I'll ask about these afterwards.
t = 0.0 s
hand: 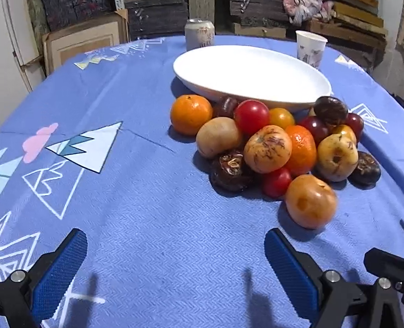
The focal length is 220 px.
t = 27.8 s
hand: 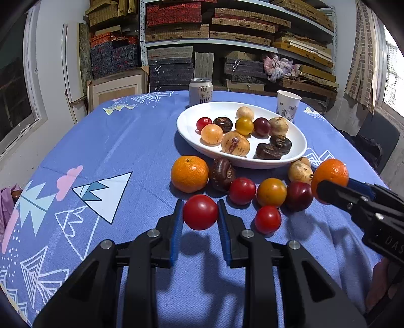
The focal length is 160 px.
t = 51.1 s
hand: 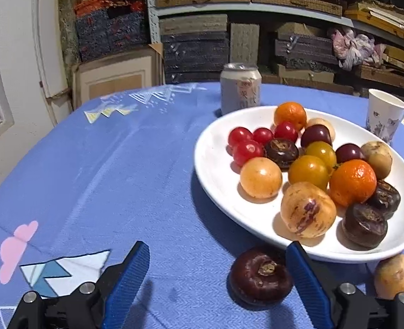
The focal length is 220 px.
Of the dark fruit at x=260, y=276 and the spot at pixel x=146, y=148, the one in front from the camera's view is the dark fruit at x=260, y=276.
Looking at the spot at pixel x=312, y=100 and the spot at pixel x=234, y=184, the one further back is the spot at pixel x=312, y=100.
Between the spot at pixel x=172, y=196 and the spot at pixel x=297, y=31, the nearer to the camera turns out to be the spot at pixel x=172, y=196.
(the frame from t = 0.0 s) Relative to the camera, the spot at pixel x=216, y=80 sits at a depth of 13.2 in.
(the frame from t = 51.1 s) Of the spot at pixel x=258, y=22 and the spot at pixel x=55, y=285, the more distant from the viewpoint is the spot at pixel x=258, y=22.
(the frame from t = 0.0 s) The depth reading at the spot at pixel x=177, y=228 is 6.3 in.
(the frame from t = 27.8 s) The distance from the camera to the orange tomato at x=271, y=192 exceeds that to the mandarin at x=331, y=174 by 2.3 in.
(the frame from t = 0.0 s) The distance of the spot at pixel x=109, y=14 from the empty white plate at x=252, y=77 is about 48.1 in.
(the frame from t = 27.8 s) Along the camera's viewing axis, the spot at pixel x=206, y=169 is 7.4 in out.
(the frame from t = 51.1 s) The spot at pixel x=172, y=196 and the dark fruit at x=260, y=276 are 4.8 in apart.
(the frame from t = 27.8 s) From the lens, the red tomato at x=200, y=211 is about 4.2 in away.
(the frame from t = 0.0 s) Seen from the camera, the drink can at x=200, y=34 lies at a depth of 15.6 in.
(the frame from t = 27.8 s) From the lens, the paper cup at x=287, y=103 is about 13.3 in away.
